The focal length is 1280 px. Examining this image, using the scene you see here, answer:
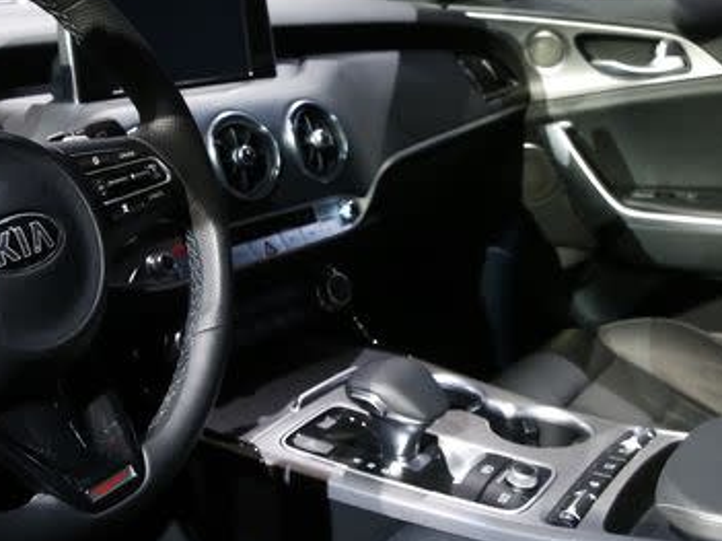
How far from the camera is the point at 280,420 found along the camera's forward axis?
5.33 ft

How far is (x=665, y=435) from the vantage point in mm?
1580

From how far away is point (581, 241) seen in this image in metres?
2.72

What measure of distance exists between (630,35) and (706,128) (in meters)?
0.24

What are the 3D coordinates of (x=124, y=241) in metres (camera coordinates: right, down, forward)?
(-0.23, -0.03, 1.24)

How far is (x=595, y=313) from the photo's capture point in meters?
2.70

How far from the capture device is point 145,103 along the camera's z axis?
1337 millimetres

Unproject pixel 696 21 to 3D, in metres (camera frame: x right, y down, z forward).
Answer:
(0.66, -0.49, 2.49)

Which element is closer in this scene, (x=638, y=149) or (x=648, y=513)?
(x=648, y=513)

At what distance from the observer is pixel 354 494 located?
1.48 metres

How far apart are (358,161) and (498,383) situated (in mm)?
496

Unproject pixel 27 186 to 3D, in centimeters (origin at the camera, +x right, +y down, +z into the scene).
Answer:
(-29, -7, 113)

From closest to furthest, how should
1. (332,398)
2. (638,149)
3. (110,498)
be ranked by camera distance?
(110,498) → (332,398) → (638,149)

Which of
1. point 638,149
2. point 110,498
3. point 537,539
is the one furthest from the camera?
point 638,149

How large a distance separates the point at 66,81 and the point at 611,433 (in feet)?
2.63

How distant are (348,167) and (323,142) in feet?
0.23

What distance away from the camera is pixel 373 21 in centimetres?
231

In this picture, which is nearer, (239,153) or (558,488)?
(558,488)

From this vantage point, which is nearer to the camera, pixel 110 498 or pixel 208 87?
pixel 110 498

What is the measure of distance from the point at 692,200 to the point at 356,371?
3.78ft

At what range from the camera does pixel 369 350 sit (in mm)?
1876

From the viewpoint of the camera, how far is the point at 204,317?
1262 mm

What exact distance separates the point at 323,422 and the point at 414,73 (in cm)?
93
